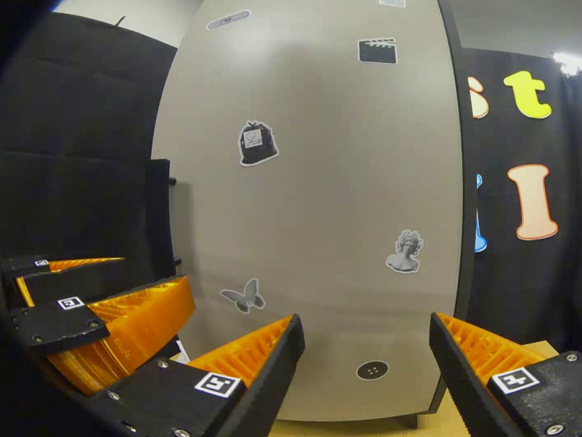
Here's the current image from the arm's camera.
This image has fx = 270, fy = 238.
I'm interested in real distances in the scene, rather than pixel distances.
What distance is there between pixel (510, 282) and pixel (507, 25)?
Roughly 1472 mm in a straight line.
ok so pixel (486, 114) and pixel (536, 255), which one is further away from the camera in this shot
Pixel (486, 114) is further away.
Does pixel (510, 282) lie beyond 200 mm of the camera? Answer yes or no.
Yes
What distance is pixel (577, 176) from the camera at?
Maybe 487 mm.
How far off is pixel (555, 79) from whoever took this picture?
Its depth is about 521 mm.
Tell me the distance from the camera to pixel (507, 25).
Maybe 624 mm.
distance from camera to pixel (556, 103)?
It's roughly 532 mm from the lens.
